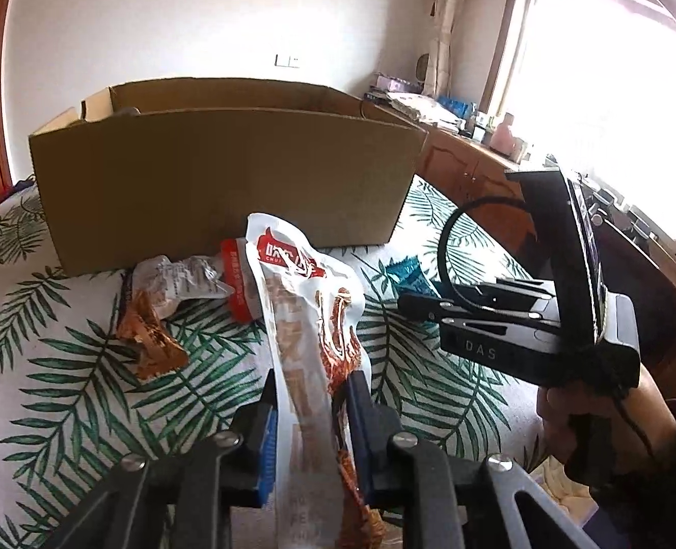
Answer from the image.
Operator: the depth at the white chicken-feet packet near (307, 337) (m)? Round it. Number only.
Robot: 0.12
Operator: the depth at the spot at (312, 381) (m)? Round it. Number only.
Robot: 0.11
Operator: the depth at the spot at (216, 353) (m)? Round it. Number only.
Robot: 0.17
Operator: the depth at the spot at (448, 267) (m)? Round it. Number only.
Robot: 0.31
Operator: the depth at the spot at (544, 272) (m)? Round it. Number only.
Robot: 1.27
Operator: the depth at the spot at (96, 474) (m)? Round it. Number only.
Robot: 0.09
